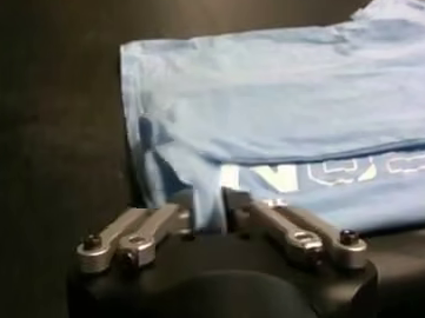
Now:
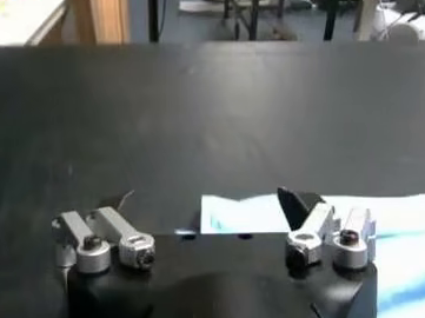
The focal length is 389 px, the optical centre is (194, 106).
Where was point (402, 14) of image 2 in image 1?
out of view
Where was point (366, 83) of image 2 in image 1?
[274, 1]
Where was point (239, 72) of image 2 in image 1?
out of view
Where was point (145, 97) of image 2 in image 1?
[90, 17]
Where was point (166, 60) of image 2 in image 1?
out of view
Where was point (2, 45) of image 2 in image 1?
out of view
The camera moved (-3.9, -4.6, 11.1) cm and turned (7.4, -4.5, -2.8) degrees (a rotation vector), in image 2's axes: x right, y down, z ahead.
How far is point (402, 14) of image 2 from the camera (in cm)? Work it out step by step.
In image 1: out of view, so can't triangulate
Estimated depth: about 259.2 cm
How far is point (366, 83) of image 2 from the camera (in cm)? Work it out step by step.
In image 1: (274, 1)
Lens distortion: small
Corrected for the turn = (274, 1) rotated by (-7.4, 4.5, 2.8) degrees = (308, 57)
Disparity in x = 308 - 366 = -58 px
Pixels from centre = 308 - 194 = 114 px
Depth = (focal length * move right - pixels from centre * move ahead) / disparity = (389 * (-3.9) - 114 * 11.1) / (-58) = (-1517.1 - 1265.4) / (-58) = -2782.5 / (-58) = 48.0 cm
